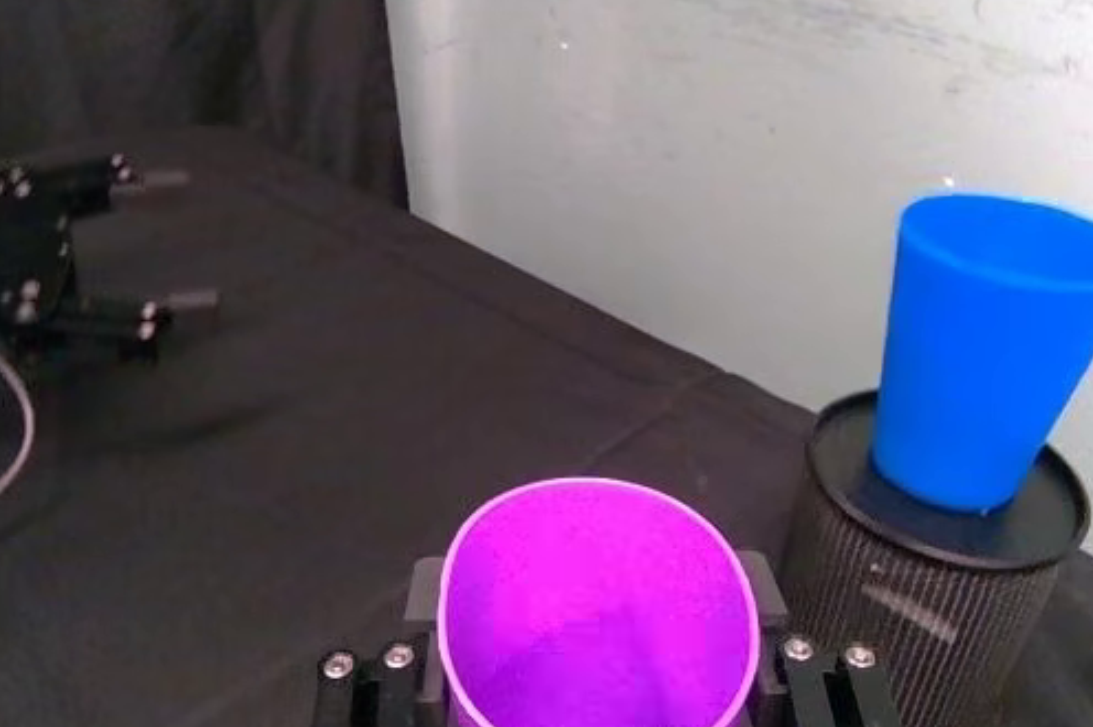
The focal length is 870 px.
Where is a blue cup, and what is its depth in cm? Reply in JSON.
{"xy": [1010, 289], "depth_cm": 21.7}
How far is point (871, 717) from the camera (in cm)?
12.5
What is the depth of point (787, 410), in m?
0.459
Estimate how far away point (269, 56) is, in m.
0.912
